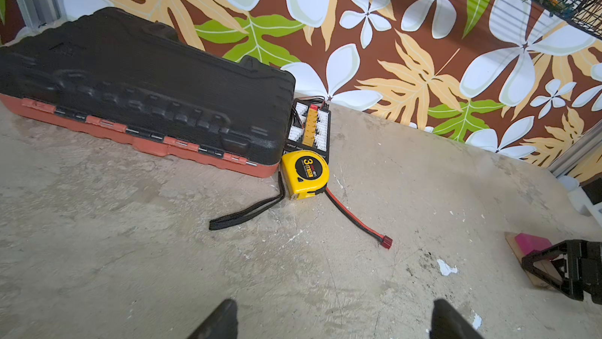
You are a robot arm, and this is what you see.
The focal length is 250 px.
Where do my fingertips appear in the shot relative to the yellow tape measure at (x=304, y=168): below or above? below
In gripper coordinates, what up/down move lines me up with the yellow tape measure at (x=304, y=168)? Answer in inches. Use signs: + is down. 2.0
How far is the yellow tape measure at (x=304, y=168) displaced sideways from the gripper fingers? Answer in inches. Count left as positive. 1.3
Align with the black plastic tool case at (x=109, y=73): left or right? left
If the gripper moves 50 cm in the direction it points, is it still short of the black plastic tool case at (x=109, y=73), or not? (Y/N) N
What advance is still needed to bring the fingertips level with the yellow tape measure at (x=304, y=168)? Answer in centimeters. 22.0
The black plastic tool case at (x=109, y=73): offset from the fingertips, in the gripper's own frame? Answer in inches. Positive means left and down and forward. 8.8, -2.2, 8.3
